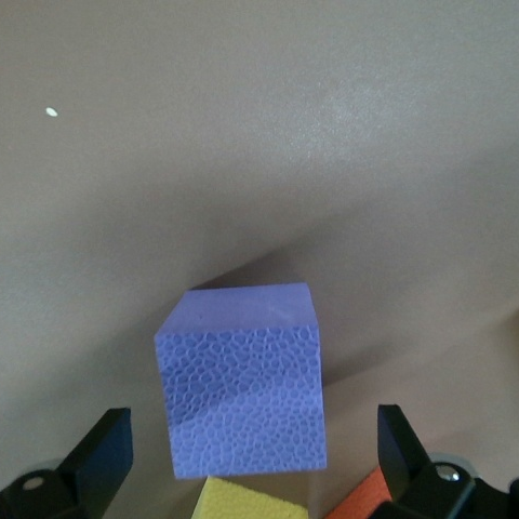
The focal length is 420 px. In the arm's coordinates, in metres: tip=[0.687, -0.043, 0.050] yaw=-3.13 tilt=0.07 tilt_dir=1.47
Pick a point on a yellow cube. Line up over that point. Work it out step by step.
Yellow cube: at (223, 500)
Spot straight below the gripper: (255, 413)
Gap right in the picture ~ -0.022 m
Gap up in the picture ~ -0.076 m
Picture right, in the arm's axes = (cos(yaw), sin(yaw)) = (cos(-3.13), sin(-3.13)) = (-1.000, -0.012)
Picture up, in the arm's axes = (-sin(yaw), cos(yaw)) = (0.012, -1.000)
Move = gap right * picture right + gap up * picture up = -0.022 * (-1.000, -0.012) + (-0.076) * (0.012, -1.000) = (0.021, 0.076) m
New position = tip + move = (0.687, -0.043) + (0.021, 0.076) = (0.708, 0.033) m
Length of the move = sqrt(0.021**2 + 0.076**2) = 0.079 m
Lined up before moving (within 0.02 m)? 0.079 >= 0.02, so no
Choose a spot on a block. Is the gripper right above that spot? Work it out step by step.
Block: at (238, 350)
Spot straight below the gripper: (255, 413)
Gap right in the picture ~ -0.006 m
Gap up in the picture ~ 0.027 m
Picture right, in the arm's axes = (cos(yaw), sin(yaw)) = (cos(-3.13), sin(-3.13)) = (-1.000, -0.012)
Picture up, in the arm's axes = (-sin(yaw), cos(yaw)) = (0.012, -1.000)
Move = gap right * picture right + gap up * picture up = -0.006 * (-1.000, -0.012) + 0.027 * (0.012, -1.000) = (0.006, -0.027) m
New position = tip + move = (0.687, -0.043) + (0.006, -0.027) = (0.693, -0.070) m
Length of the move = sqrt(0.006**2 + (-0.027)**2) = 0.028 m
Lined up (within 0.02 m)? 0.028 >= 0.02, so no
